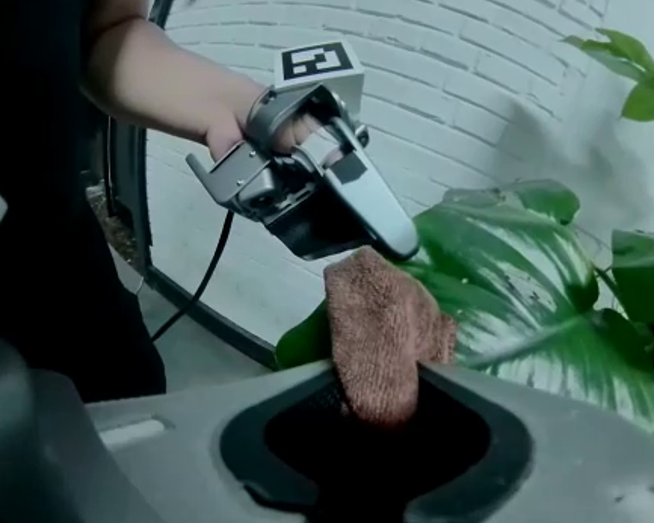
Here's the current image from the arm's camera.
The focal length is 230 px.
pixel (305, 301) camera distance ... 80.0 cm
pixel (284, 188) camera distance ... 18.5 cm
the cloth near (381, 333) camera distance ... 8.5 cm
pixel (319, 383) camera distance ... 8.0 cm
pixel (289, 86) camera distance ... 13.4 cm
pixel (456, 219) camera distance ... 14.4 cm
